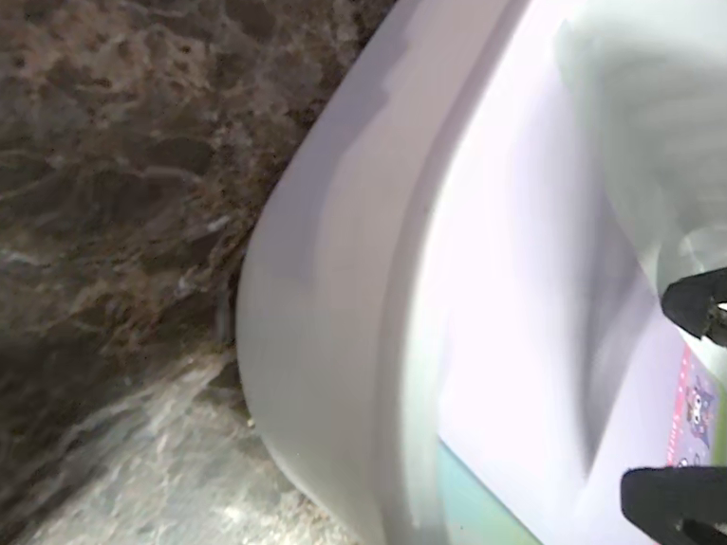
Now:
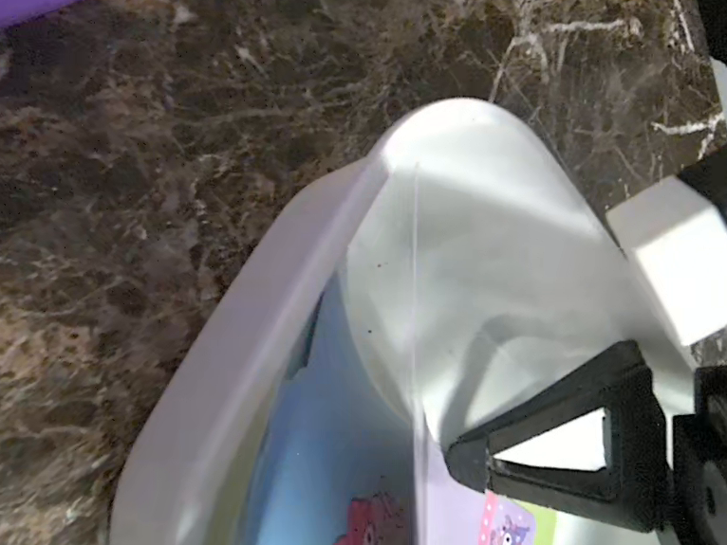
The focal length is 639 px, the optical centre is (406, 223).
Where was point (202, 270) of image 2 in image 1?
[339, 0]
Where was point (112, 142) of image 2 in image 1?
out of view
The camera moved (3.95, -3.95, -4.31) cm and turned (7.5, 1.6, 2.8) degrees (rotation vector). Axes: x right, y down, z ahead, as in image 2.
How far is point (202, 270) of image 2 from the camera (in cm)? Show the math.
Match in image 1: (339, 0)
Lens distortion: small, but non-square pixels can throw off triangulation
Depth ≈ 18.8 cm
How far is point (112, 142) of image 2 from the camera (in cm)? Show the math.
Match in image 1: out of view, so can't triangulate
Depth ≈ 17.4 cm
